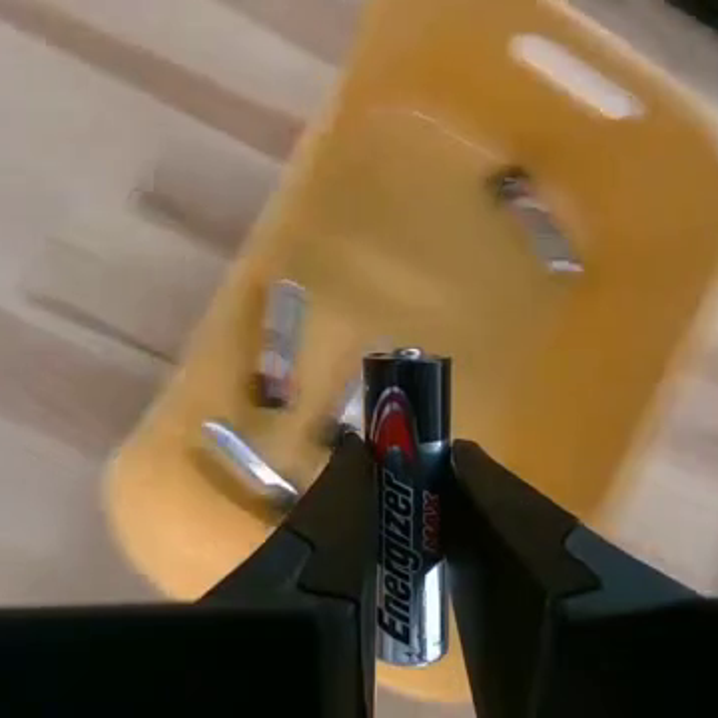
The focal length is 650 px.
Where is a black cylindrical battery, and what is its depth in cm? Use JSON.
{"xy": [407, 489], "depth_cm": 9.5}
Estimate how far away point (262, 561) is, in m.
0.066
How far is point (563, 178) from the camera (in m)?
0.256
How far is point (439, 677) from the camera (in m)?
0.199
